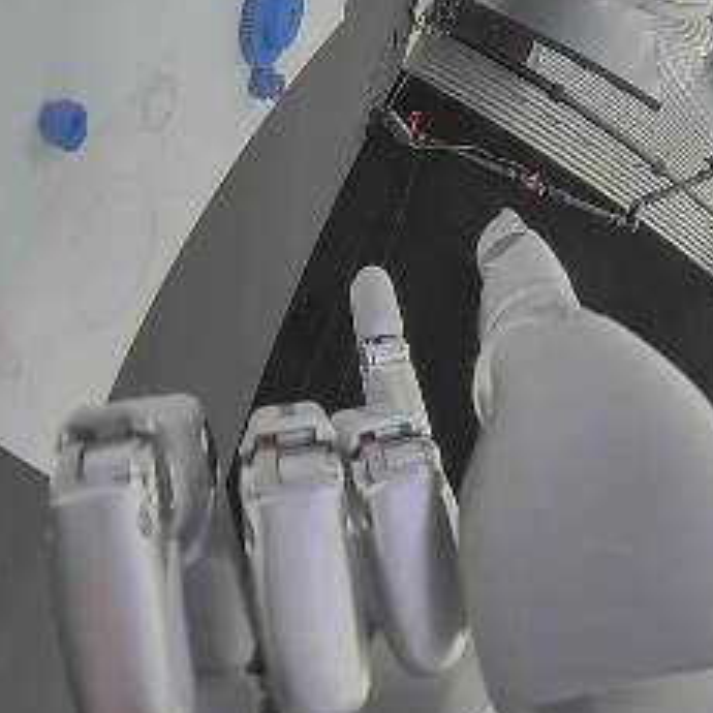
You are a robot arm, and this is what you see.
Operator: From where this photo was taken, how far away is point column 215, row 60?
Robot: I'd say 22.6 centimeters.
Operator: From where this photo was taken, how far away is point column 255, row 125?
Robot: I'd say 31.5 centimeters.
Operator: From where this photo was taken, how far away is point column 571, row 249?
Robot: I'd say 106.8 centimeters.
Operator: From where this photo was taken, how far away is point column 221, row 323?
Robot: I'd say 40.3 centimeters.
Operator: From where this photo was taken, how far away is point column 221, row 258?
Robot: I'd say 35.4 centimeters.
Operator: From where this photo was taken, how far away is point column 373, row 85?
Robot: I'd say 65.1 centimeters.
